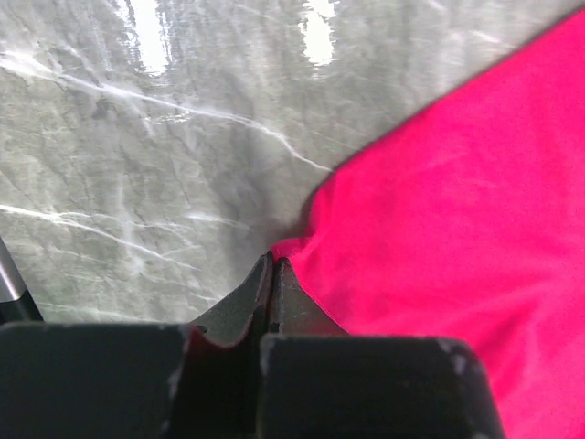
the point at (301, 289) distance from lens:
11 centimeters
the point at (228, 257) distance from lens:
17 centimeters
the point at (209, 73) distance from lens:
13 centimeters
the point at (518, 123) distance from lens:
15 centimeters
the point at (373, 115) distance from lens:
14 centimeters
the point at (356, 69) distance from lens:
13 centimeters
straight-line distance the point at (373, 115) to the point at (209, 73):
6 centimeters
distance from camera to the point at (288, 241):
16 centimeters
